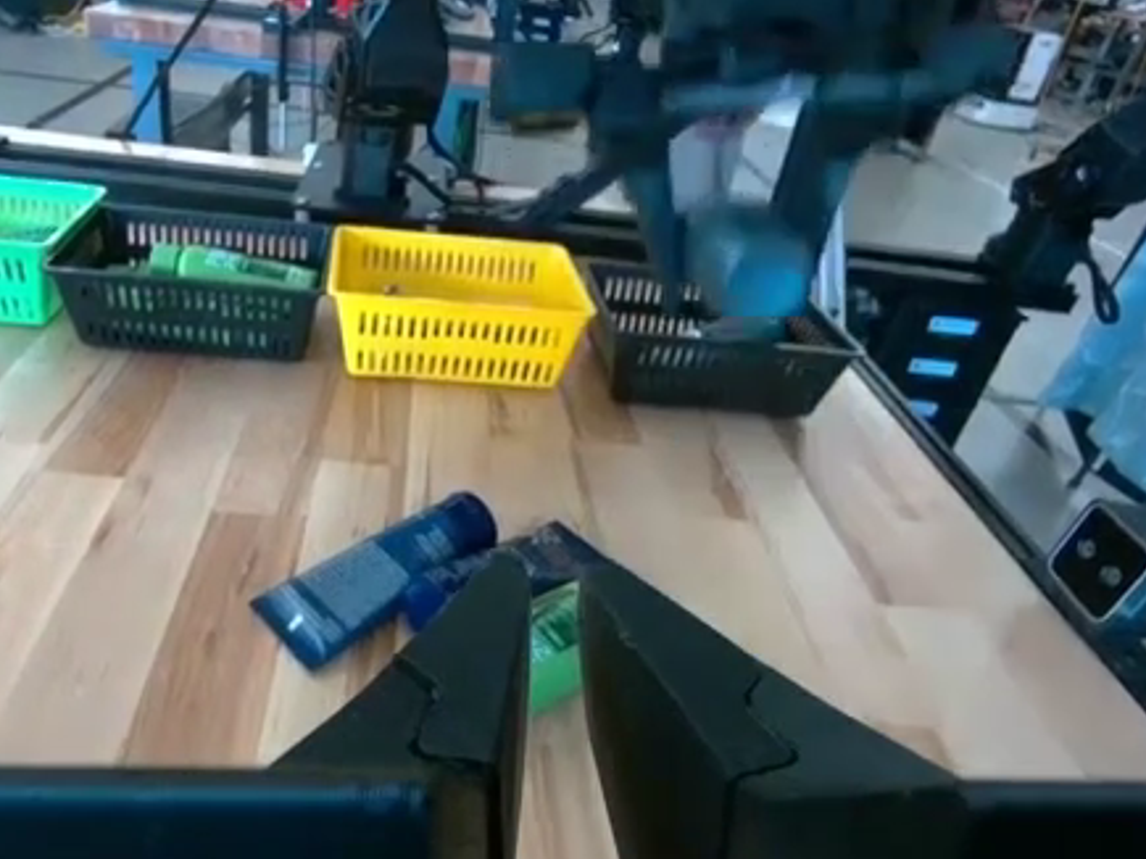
Q: What's the camera's distance to the blue tube near (330, 602)?
(A) 0.605 m (B) 1.083 m (C) 0.338 m
A: C
Q: Would a 0.36 m slot accommodate the yellow bin near (464, 309) widthwise?
(A) No (B) Yes
A: B
Q: What's the straight distance from the yellow bin near (464, 309) over to the blue tube near (330, 602)?
(A) 0.209 m (B) 0.852 m (C) 0.422 m
A: A
